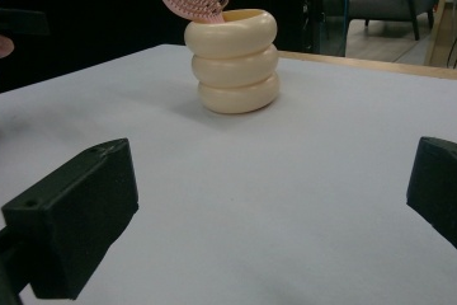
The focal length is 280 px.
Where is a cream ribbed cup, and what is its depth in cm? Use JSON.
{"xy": [231, 46], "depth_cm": 27.6}
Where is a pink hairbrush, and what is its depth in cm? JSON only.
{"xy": [192, 13], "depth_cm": 30.0}
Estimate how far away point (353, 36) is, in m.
3.316
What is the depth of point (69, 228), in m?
0.060
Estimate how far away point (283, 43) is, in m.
1.512
